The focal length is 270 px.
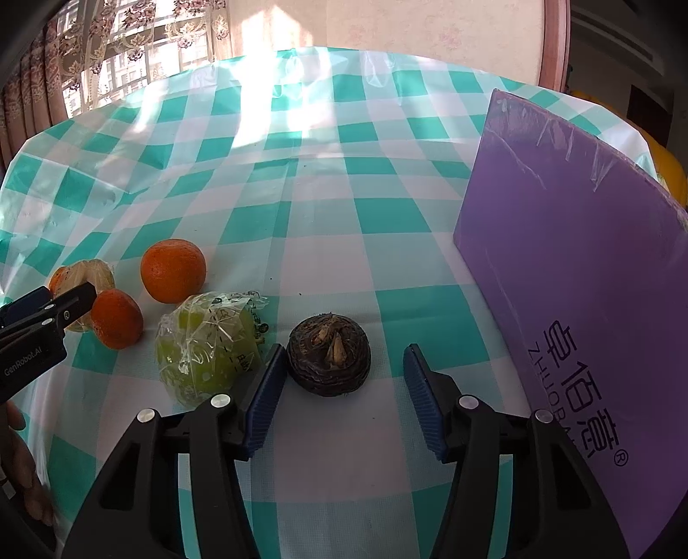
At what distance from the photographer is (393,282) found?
16.4cm

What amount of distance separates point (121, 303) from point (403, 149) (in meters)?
0.365

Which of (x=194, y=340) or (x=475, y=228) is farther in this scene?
(x=475, y=228)

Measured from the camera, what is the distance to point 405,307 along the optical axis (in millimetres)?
151

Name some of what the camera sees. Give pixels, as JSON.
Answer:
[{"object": "dark brown water chestnut", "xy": [328, 353]}]

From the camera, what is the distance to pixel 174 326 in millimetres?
96

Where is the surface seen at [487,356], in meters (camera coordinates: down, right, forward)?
(0.039, 0.078, 0.127)

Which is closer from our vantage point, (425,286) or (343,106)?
(425,286)

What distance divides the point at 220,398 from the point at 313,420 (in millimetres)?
49

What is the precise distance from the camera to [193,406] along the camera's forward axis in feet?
0.323

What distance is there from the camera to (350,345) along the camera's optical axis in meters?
0.106

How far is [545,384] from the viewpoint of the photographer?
0.289ft

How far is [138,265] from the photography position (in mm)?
178

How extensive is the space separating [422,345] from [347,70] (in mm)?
467

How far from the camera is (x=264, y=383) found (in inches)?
3.46

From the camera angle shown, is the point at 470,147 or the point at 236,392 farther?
the point at 470,147

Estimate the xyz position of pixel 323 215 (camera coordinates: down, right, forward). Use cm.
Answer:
(-5.8, -1.8, 21.5)

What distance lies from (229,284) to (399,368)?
0.117 m
